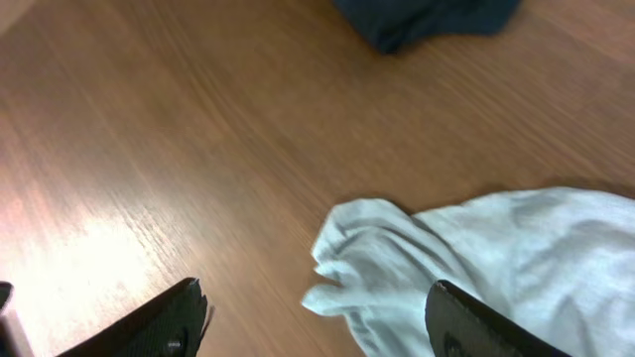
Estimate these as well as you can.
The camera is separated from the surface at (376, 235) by 25.3 cm.
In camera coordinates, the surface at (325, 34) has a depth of 33.1 cm.
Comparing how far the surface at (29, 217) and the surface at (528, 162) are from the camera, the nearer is the surface at (528, 162).
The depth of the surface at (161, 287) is 30.0 cm.
